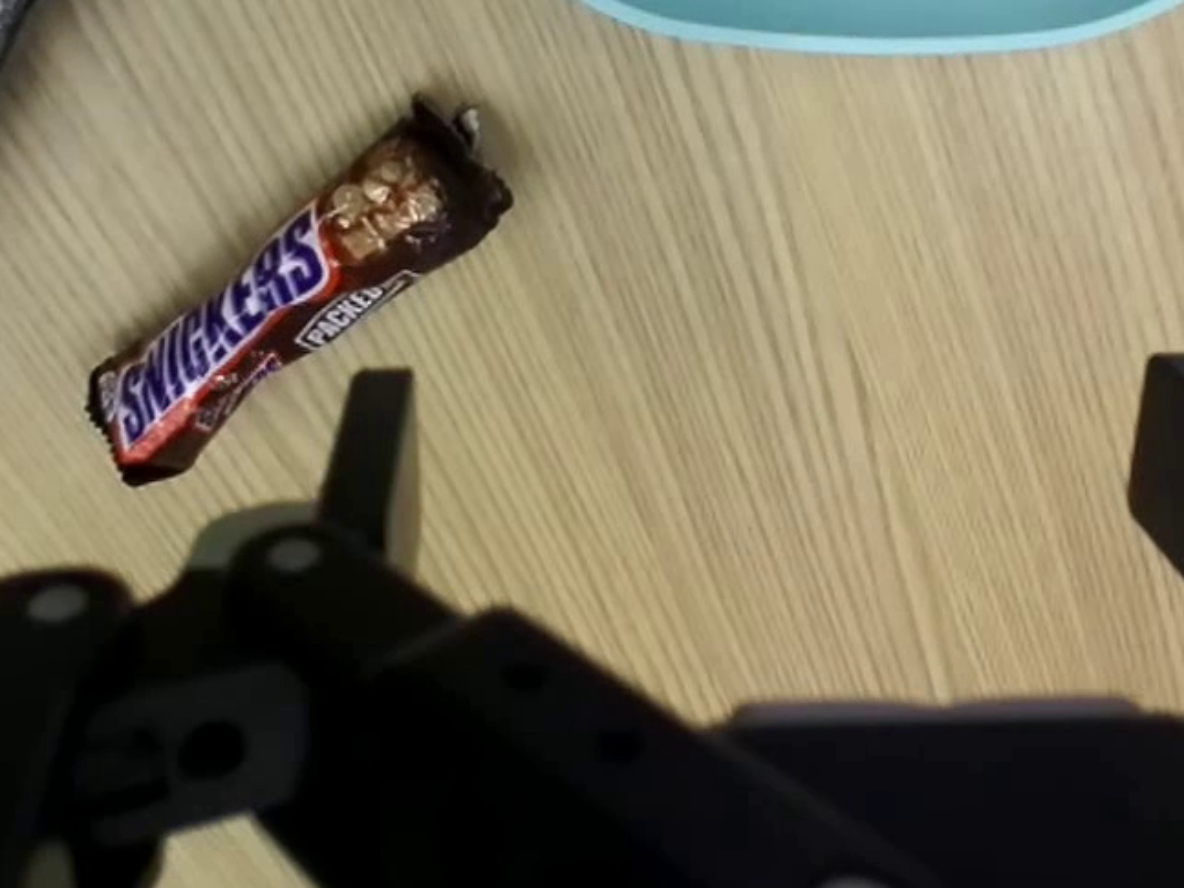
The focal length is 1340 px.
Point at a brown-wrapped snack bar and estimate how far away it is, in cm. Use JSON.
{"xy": [412, 207], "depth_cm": 31.1}
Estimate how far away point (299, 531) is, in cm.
11.6
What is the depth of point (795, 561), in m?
0.390
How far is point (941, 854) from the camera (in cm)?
8.0
